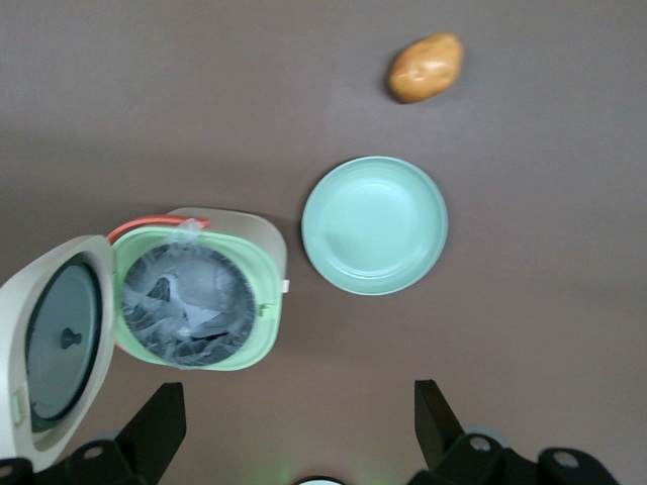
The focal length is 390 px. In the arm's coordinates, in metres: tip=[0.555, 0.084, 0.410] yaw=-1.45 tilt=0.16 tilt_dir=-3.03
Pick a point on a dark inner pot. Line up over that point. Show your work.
Dark inner pot: pixel (190, 303)
Spot straight below the gripper: (322, 200)
Gap right in the picture ≈ -0.143 m
Gap up in the picture ≈ -0.085 m
Picture right, in the arm's axes = (cos(yaw), sin(yaw)) = (cos(-1.45), sin(-1.45)) = (0.121, -0.993)
Picture up, in the arm's axes = (-sin(yaw), cos(yaw)) = (0.993, 0.121)
Move = gap right × picture right + gap up × picture up = -0.143 × (0.121, -0.993) + (-0.085) × (0.993, 0.121) = (-0.102, 0.132) m
Target = tip + move = (0.555, 0.084) + (-0.102, 0.132) = (0.453, 0.216) m
Distance to move = √((-0.102)² + 0.132²) = 0.167 m
Lined up before the move (within 0.02 m)? 0.167 ≥ 0.02, so no
